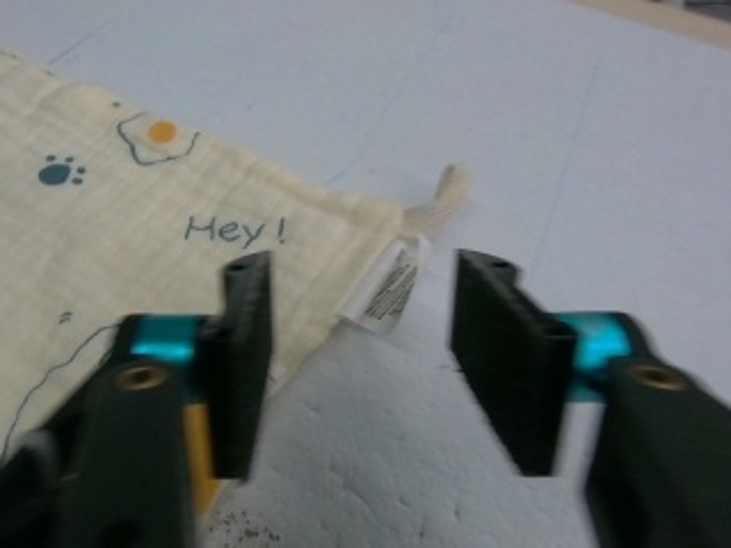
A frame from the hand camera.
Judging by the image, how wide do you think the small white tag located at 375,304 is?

Approx. 1.3 centimetres.

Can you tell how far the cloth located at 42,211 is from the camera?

Approx. 16.2 centimetres.

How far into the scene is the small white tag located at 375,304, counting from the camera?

Approx. 15.0 centimetres.

